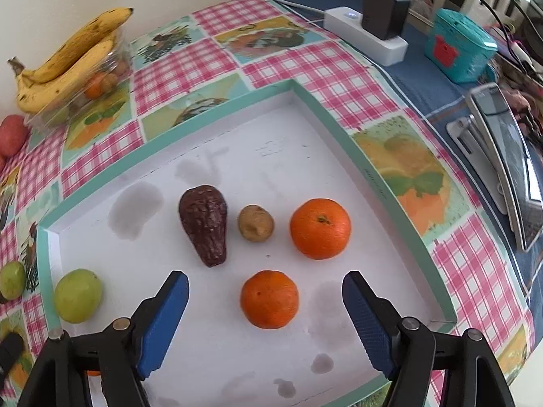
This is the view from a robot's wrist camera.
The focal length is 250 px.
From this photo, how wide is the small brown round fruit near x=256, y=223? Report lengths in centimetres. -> about 2.3 cm
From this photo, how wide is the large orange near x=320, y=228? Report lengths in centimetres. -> about 3.7 cm
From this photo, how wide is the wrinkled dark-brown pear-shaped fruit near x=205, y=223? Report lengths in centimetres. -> about 2.8 cm
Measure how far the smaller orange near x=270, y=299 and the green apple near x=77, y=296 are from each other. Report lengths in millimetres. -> about 139 mm
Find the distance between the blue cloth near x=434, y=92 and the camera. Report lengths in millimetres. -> about 201 mm
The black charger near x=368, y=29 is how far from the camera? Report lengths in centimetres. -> about 20.6 cm
